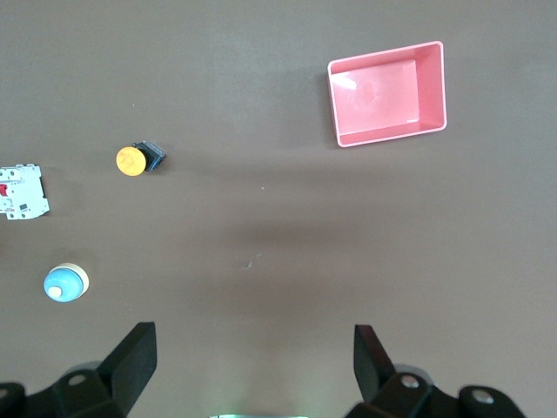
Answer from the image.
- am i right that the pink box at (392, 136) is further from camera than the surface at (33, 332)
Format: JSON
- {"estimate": false}
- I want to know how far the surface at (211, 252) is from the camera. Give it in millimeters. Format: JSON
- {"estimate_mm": 568}
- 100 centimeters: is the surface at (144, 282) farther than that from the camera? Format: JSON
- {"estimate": false}
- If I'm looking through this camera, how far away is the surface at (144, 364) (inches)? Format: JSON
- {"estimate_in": 5.4}
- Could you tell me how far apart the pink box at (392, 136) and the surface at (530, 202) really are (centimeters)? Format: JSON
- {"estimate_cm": 28.2}
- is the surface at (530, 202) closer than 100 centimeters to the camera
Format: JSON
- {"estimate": true}
